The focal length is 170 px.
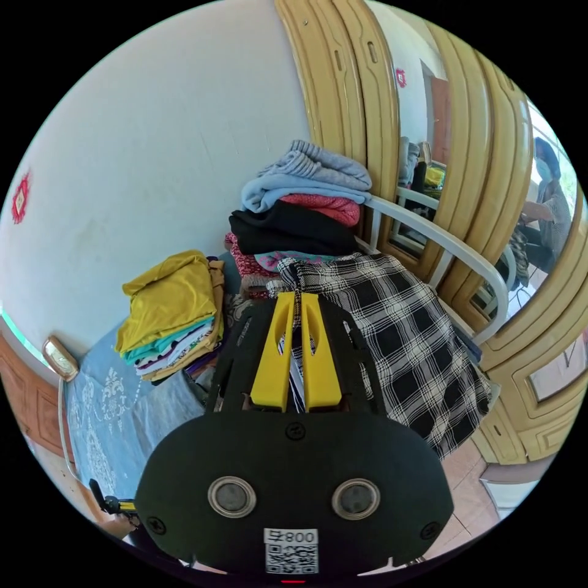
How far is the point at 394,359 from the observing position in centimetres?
21.0

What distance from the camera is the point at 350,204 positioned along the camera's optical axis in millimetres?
442

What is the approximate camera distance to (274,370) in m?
0.069

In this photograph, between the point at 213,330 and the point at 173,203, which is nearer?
the point at 213,330

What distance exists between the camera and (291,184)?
1.190 ft

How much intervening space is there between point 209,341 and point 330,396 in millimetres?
392

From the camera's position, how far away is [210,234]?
71.4cm

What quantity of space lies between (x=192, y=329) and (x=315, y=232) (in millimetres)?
402

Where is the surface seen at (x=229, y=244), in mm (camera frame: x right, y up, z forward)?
(-252, 220, 633)

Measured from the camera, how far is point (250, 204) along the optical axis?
0.387 m

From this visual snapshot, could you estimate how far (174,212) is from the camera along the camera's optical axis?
571 millimetres

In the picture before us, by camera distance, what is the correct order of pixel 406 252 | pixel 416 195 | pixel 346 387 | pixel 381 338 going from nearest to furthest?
pixel 346 387 → pixel 381 338 → pixel 416 195 → pixel 406 252

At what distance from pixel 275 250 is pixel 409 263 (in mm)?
516

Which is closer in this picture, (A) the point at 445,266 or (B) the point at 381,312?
(B) the point at 381,312

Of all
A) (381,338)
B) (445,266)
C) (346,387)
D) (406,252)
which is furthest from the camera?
(406,252)

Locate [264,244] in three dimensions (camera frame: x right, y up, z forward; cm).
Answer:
(-7.4, 14.5, 43.6)

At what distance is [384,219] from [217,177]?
685 mm

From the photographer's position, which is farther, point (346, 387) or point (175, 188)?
point (175, 188)

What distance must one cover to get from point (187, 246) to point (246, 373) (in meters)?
0.827

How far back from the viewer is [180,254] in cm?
52.4

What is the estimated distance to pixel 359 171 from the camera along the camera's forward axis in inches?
14.99

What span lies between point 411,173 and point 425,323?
65.0 cm

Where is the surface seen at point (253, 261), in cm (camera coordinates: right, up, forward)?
(-12.5, 11.9, 52.2)
